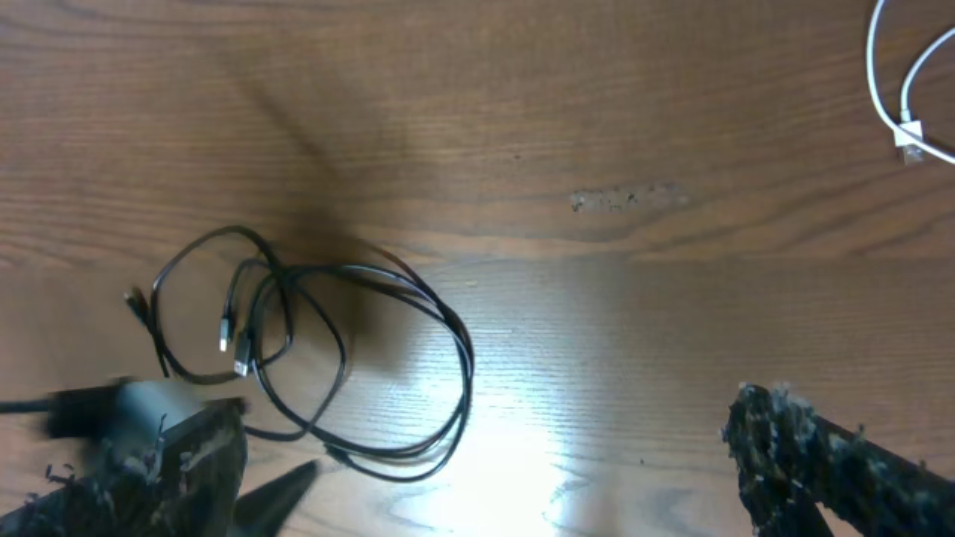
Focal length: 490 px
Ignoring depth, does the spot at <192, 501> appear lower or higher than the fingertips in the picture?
lower
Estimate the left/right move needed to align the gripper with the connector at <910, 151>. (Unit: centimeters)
right: 28.0 cm
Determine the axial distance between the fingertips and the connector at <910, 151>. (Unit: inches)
9.5 in
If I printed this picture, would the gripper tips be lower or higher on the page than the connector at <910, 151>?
lower
